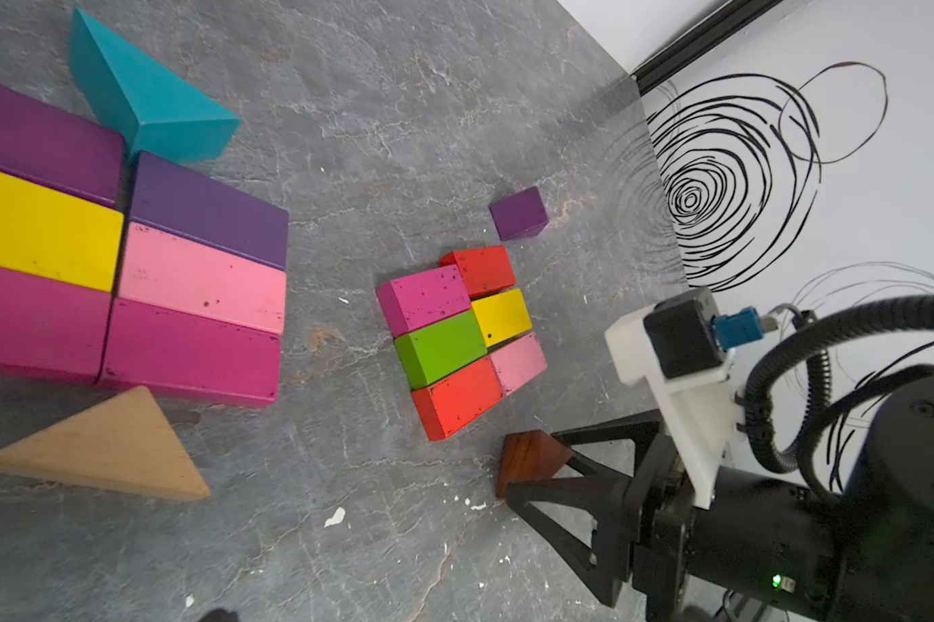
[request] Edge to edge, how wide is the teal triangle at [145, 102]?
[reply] 2.9 cm
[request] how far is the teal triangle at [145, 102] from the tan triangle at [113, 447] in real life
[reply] 11.8 cm
